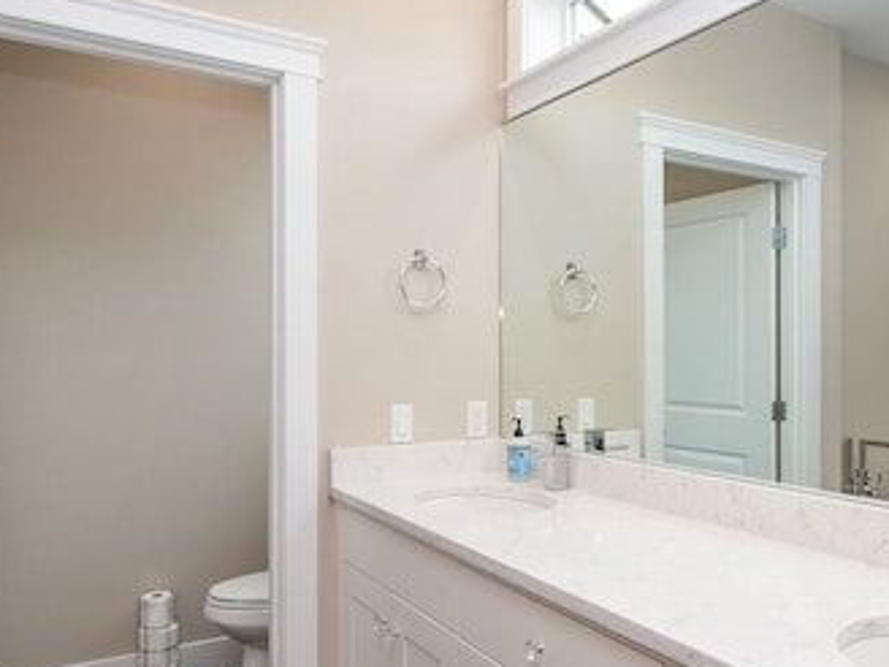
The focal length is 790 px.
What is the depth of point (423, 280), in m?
2.400
